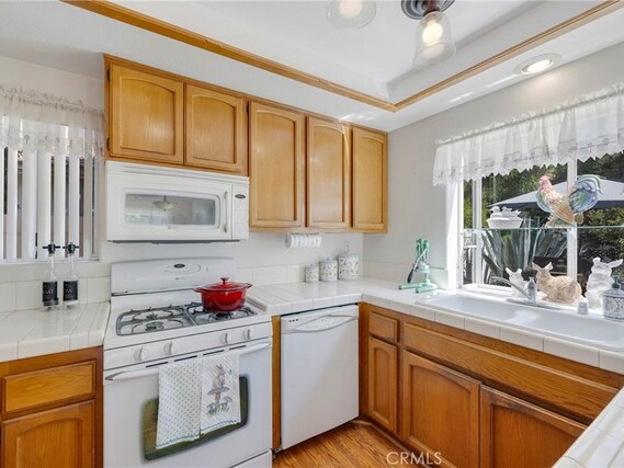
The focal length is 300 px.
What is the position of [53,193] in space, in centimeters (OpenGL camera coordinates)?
(-146, 23, -162)

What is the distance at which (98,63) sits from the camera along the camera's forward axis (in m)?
1.52

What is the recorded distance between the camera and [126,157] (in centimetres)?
150

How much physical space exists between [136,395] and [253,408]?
1.93 feet

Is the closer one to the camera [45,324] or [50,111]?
[45,324]

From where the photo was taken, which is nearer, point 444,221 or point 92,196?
point 92,196

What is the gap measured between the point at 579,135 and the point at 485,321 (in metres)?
1.08

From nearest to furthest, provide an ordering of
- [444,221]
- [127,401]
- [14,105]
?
[127,401] → [14,105] → [444,221]

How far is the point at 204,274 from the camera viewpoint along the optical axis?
195 cm

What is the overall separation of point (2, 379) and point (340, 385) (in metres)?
1.64

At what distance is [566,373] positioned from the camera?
1.19m

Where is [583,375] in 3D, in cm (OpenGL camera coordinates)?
(99, -52, -114)

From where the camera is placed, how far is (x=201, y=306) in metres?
1.75

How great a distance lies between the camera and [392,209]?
2657 millimetres

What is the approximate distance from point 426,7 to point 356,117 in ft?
4.06

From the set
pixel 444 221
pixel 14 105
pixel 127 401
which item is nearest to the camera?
pixel 127 401

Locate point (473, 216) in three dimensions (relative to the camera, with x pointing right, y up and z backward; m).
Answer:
(1.14, 0.12, -2.20)

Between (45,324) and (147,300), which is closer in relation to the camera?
(45,324)

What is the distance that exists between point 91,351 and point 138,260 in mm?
674

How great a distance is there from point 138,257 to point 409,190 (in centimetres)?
206

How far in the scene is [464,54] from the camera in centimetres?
173

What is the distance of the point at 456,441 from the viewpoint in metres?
1.53

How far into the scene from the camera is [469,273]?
223 cm
